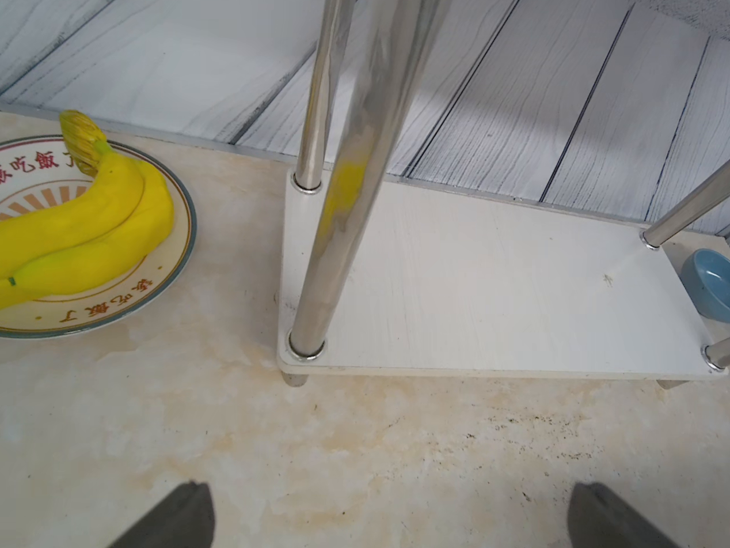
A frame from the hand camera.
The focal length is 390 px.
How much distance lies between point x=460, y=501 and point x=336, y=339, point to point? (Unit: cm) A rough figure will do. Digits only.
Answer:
17
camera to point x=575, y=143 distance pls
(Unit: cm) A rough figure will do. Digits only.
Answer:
54
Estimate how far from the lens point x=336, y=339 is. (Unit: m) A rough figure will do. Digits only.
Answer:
0.30
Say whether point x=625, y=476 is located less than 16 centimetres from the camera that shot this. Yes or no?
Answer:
no
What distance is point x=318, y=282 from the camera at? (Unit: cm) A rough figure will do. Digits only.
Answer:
22
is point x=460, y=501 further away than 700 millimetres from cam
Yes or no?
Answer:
no
